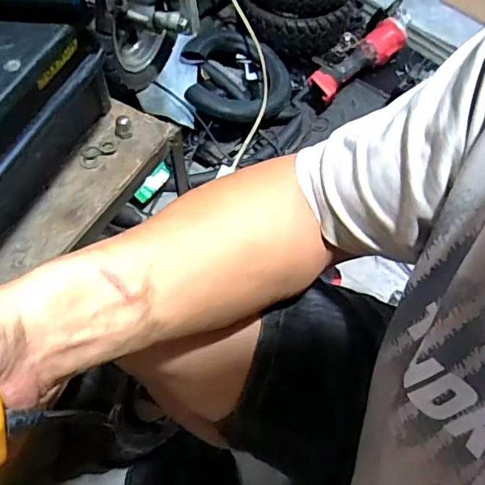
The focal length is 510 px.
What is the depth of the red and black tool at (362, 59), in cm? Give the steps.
Edges: (318, 90), (406, 24)
Real size across the view: about 24.4 cm
Apparent size = sqrt((406 - 318)^2 + (90 - 24)^2) = 110 px
Distance = focal length * real size / apparent size = 510 * 24.4 / 110 = 113.1 cm
